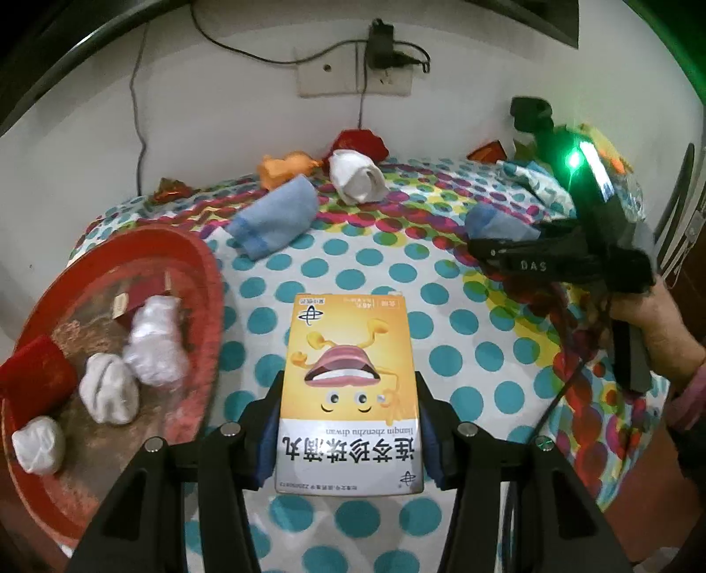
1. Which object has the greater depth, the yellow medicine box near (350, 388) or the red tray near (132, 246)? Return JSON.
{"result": "red tray"}
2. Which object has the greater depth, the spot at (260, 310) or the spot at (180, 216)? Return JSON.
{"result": "spot at (180, 216)"}
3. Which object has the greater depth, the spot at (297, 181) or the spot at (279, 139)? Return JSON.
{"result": "spot at (279, 139)"}
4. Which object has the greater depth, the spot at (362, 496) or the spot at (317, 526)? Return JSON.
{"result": "spot at (317, 526)"}
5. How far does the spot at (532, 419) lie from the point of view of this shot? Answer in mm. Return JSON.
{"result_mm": 139}
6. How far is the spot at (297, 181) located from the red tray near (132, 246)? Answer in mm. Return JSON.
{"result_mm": 211}
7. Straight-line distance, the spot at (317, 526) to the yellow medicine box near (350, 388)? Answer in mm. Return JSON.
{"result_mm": 93}
